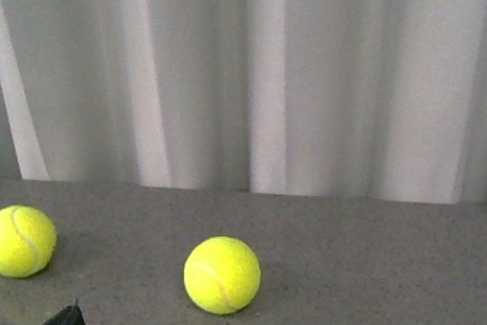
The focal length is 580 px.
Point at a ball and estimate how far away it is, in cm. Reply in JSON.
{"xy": [222, 266], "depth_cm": 49.6}
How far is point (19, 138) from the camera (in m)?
0.709
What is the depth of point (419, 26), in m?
0.602
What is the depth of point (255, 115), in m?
0.670
